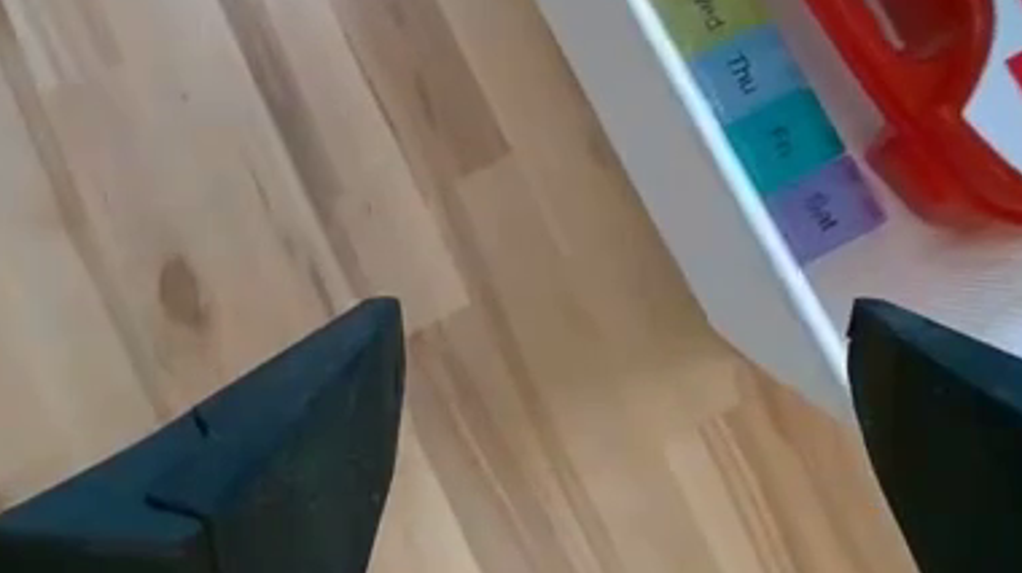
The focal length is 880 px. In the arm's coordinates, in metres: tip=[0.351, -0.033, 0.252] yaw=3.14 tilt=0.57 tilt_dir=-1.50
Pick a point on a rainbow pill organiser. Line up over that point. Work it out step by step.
Rainbow pill organiser: pixel (789, 143)
Spot straight below the gripper: (617, 349)
Offset right in the image ≈ 0.072 m
Offset up in the image ≈ 0.083 m
Image right, in the arm's axes = (cos(yaw), sin(yaw)) = (cos(3.14), sin(3.14)) = (-1.000, 0.002)
Image up, in the arm's axes = (-sin(yaw), cos(yaw)) = (-0.002, -1.000)
Move = offset right · image right + offset up · image up = 0.072 · (-1.000, 0.002) + 0.083 · (-0.002, -1.000) = (-0.072, -0.083) m
Target = tip + move = (0.351, -0.033) + (-0.072, -0.083) = (0.279, -0.116) m
Distance to move = √((-0.072)² + (-0.083)²) = 0.110 m
Lined up before moving (within 0.02 m)? 0.110 ≥ 0.02, so no
